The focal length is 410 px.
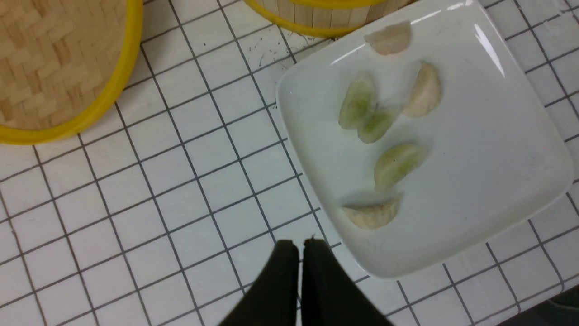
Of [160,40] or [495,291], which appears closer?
[495,291]

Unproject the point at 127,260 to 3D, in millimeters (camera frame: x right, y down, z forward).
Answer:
(-163, 92, 408)

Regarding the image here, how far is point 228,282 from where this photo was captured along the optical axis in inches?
15.85

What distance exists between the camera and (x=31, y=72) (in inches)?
16.78

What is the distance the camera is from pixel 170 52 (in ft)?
1.44

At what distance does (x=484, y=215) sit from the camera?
15.83 inches

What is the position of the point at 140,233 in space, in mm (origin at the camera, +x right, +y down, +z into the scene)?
(-151, 66, 411)

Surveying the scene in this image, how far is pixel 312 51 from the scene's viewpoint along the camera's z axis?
0.43 meters

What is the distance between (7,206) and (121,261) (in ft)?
0.43

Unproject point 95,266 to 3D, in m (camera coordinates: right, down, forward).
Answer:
(-0.195, 0.098, 0.408)

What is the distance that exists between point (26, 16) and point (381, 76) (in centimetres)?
37.5

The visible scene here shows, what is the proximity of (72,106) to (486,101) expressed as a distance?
41.6 centimetres

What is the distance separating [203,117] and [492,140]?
0.966ft

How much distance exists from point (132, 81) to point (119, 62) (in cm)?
5.4

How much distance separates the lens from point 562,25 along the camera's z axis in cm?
42.9

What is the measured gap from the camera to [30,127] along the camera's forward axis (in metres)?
0.42

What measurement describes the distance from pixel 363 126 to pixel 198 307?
0.24 metres

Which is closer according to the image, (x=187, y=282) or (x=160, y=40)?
(x=187, y=282)

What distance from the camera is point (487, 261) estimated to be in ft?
1.31

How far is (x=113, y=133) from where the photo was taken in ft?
1.40
